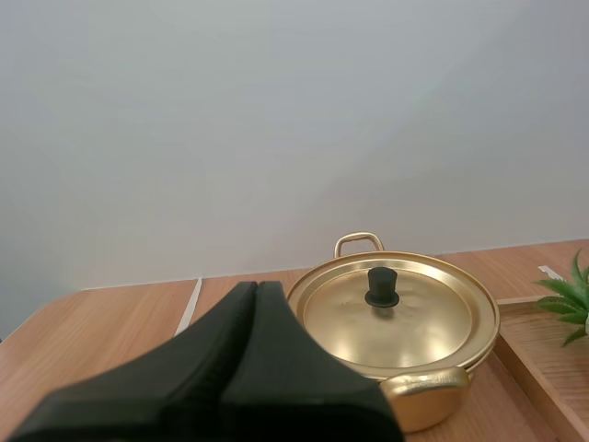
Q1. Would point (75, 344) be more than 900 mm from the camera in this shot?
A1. No.

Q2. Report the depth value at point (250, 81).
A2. ~42.4 cm.

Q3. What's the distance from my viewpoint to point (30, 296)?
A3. ~52.8 cm.

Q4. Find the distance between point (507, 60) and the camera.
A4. ~42.0 cm.

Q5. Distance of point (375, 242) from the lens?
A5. ~38.8 cm.

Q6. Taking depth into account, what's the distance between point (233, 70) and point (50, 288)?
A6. ~41.5 cm.

